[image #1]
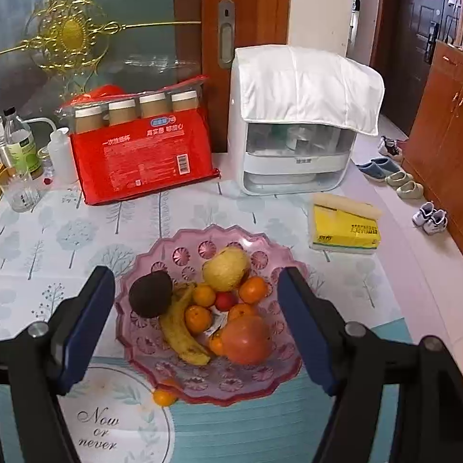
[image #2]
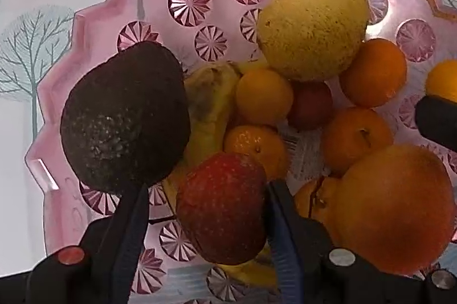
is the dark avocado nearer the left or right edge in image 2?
left

